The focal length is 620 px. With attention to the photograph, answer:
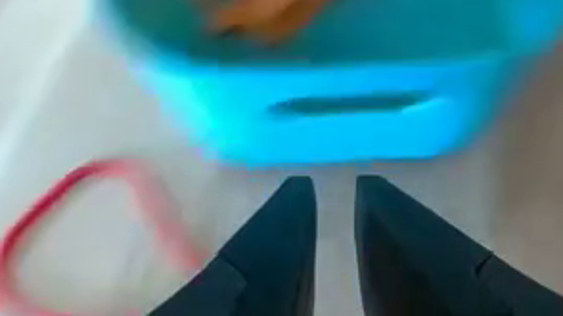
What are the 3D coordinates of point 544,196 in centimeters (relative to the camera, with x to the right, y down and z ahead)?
(6.9, 1.0, 16.4)

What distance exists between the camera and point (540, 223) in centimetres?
16.1

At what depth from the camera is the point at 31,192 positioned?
175mm

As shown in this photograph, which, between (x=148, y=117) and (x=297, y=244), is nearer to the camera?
(x=297, y=244)

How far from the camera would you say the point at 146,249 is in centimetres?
16.5

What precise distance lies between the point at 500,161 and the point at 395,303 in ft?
0.33

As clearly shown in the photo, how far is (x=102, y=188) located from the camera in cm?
17.4

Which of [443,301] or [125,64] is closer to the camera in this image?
[443,301]

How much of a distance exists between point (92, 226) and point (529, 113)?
0.411 feet

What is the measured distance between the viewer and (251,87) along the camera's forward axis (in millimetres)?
128

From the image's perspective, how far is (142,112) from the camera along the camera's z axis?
0.18 metres

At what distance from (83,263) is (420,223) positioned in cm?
10.7

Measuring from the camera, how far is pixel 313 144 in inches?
6.17

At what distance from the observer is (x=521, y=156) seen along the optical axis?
0.17 m

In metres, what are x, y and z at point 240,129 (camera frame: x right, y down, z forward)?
(-0.010, -0.007, 0.147)

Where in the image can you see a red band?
(79, 248)
